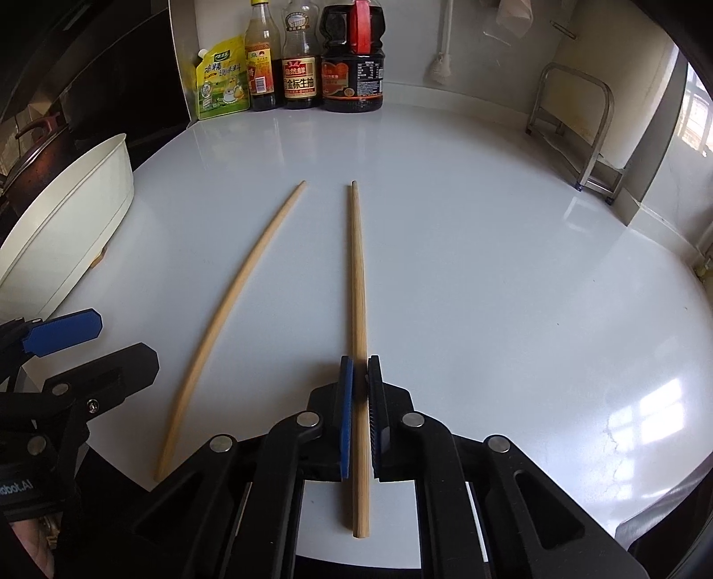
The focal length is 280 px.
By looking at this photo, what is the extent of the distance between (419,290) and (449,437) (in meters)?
0.101

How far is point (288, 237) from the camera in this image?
183 millimetres

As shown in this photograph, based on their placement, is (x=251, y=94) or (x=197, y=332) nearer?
(x=197, y=332)

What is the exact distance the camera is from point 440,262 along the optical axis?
17.2cm

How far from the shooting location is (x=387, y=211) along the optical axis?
7.88 inches

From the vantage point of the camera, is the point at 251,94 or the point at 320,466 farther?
the point at 251,94

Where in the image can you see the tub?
[67,223]

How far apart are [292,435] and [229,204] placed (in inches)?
8.24

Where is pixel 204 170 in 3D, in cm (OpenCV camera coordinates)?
(-18.0, -15.6, 25.6)

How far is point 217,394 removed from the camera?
12.1 centimetres

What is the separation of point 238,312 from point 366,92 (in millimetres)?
381

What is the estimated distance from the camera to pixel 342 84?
1.023 ft

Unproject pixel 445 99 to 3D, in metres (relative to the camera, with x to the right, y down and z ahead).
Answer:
(0.159, -0.371, 0.376)

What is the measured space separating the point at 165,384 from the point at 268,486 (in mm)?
112

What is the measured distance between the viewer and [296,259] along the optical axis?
17.1 centimetres

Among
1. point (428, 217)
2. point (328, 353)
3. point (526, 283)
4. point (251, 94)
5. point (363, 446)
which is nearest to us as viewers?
point (363, 446)

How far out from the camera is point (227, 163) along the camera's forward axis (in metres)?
0.260

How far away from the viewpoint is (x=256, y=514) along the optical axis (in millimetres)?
42
